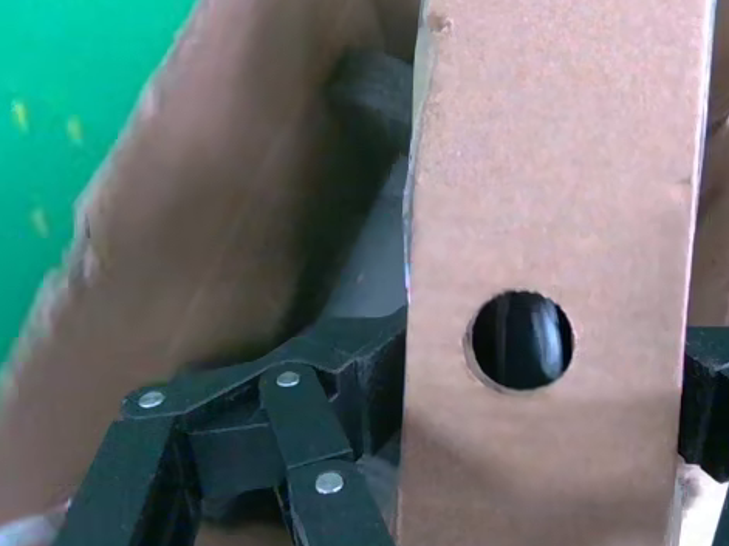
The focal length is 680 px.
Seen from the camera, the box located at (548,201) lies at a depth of 4.5 inches.
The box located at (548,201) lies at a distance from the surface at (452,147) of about 0.8 inches.
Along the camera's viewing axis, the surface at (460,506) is 4.8 inches out.
